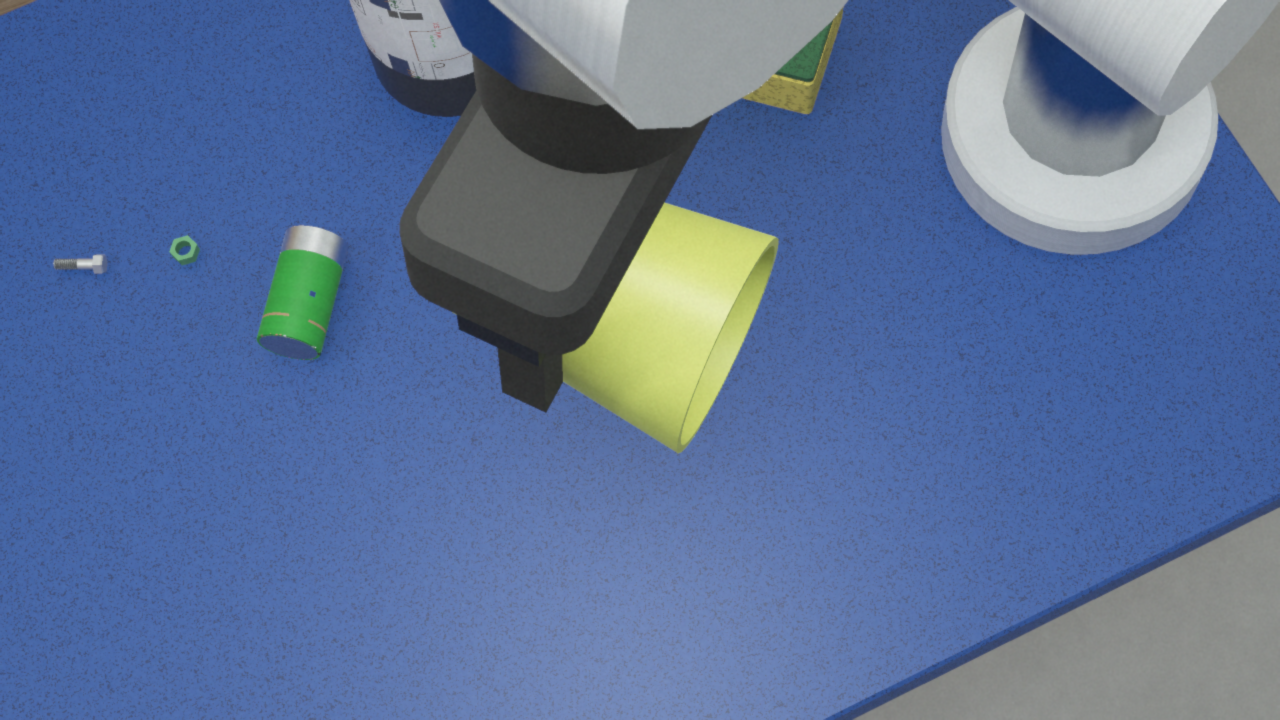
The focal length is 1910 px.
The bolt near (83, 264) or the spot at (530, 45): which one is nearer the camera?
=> spot at (530, 45)
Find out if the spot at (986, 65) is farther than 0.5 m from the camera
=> yes
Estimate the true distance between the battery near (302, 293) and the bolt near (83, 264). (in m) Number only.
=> 0.129
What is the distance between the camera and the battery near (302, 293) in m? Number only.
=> 0.957
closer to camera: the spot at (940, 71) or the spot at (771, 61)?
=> spot at (771, 61)
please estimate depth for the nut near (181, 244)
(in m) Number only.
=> 1.003
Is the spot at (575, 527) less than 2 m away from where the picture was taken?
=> yes
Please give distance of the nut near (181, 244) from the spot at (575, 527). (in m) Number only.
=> 0.262
